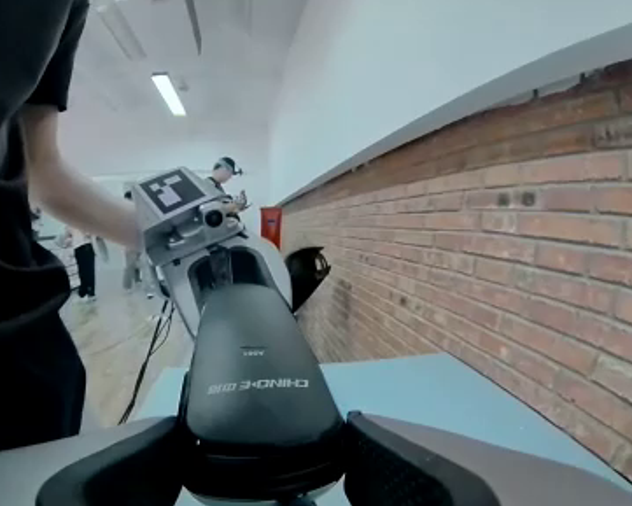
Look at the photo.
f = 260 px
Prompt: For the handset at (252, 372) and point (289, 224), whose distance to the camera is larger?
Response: Point (289, 224)

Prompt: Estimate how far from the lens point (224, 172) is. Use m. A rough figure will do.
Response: 2.47 m

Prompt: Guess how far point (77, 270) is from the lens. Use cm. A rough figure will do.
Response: 325 cm

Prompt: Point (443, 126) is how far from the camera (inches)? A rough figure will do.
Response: 31 in

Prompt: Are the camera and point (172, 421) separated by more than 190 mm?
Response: No

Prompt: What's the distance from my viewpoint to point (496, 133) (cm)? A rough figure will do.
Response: 61 cm

